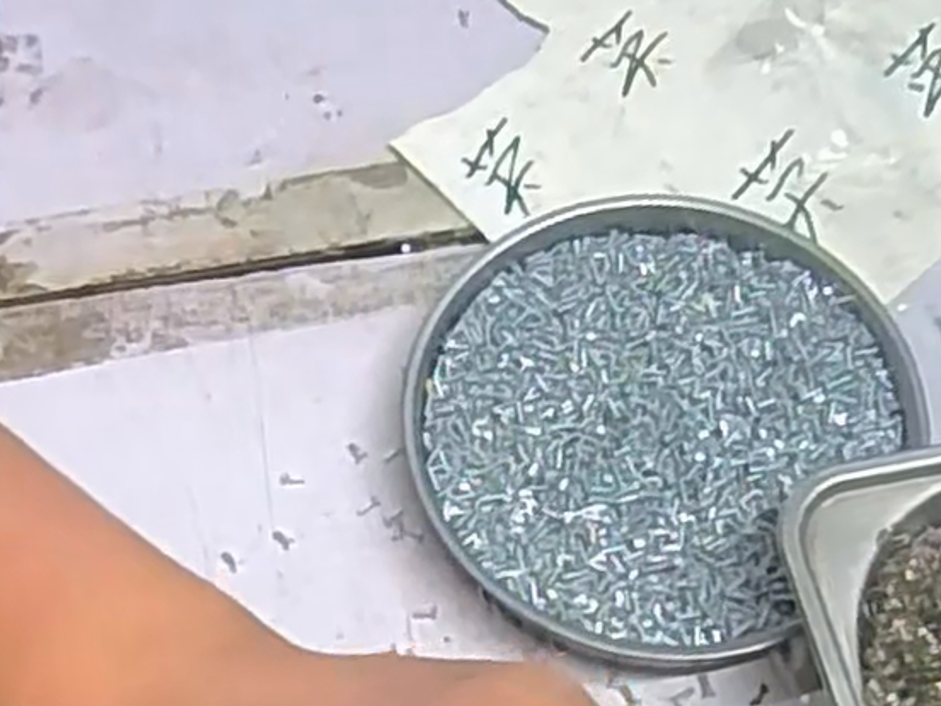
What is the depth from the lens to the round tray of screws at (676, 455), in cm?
32.7
